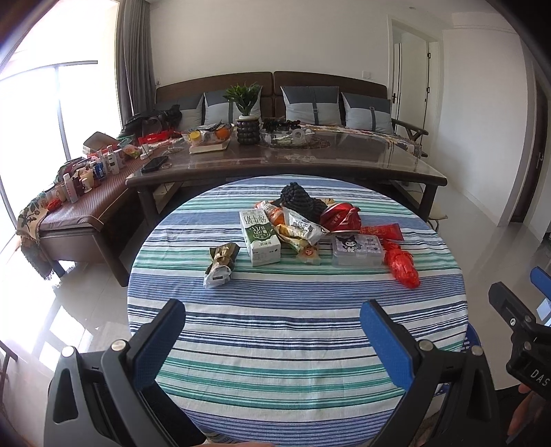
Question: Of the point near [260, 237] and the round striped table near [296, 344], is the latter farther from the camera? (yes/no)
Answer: no

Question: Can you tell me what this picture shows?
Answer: It shows a round table with a striped top holding several packages, with black gripper parts in the foreground and a long dark table and cushioned seating behind it.

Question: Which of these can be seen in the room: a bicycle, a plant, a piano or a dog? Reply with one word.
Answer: Plant

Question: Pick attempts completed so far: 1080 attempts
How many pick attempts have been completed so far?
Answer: So far, 1080 pick attempts have been completed.

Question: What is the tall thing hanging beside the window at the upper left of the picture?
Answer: It is a dark grey curtain.

